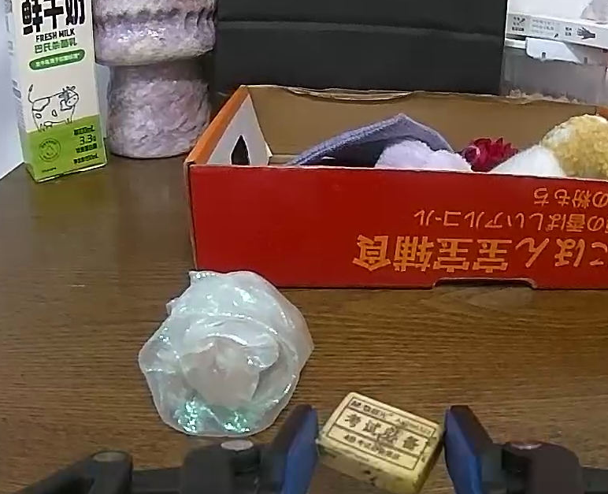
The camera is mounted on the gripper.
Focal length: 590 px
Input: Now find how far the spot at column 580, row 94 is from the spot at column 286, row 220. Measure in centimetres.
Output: 36.5 cm.
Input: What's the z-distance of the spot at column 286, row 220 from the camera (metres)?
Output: 0.304 m.
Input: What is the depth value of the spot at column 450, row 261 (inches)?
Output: 12.3 in.
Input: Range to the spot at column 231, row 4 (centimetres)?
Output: 48.7 cm.
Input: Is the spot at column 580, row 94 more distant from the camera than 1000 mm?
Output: No.
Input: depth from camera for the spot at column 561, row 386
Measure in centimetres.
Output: 24.4 cm.
